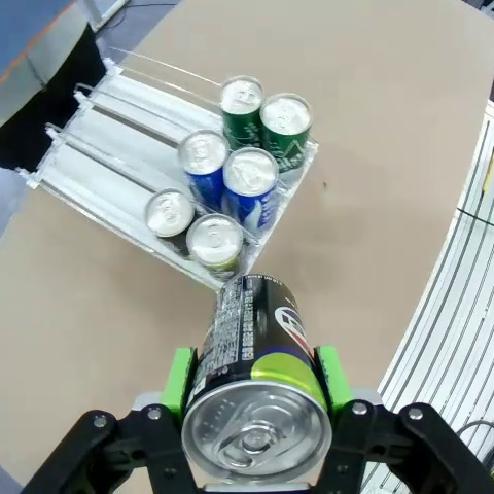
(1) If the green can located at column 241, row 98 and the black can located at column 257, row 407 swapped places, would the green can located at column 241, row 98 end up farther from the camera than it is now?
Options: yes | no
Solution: no
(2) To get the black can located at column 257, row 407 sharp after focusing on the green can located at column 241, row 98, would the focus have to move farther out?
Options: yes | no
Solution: no
